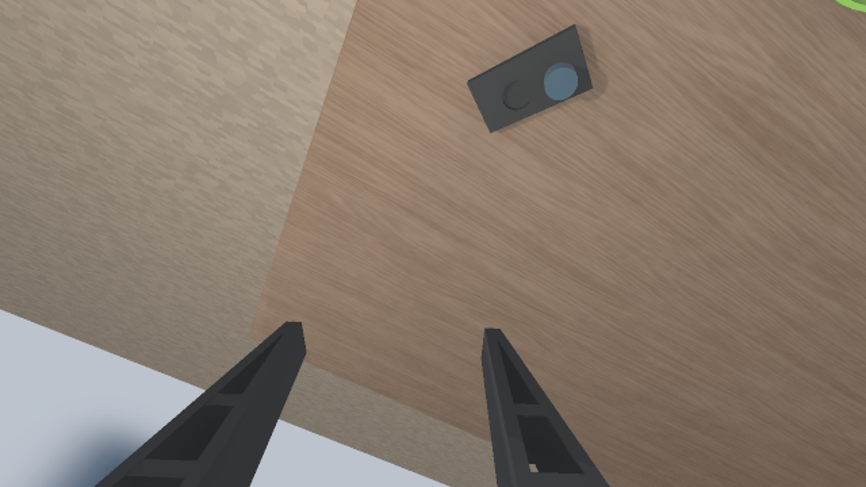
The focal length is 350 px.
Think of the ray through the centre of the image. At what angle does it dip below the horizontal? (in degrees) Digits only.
47

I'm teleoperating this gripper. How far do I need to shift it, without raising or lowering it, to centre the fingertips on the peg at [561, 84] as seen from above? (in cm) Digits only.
7

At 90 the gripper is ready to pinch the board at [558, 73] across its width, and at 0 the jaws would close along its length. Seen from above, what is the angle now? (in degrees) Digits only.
31

